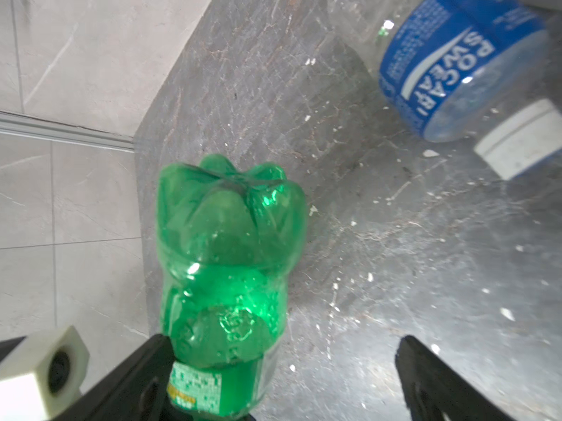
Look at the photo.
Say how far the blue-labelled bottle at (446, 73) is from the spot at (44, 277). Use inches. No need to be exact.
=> 33 in.
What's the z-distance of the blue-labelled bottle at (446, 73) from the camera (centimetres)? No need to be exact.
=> 11 cm.
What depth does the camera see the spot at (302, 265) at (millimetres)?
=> 253 mm.
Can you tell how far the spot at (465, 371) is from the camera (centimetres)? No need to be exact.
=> 16 cm.
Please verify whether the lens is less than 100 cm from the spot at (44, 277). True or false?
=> True.
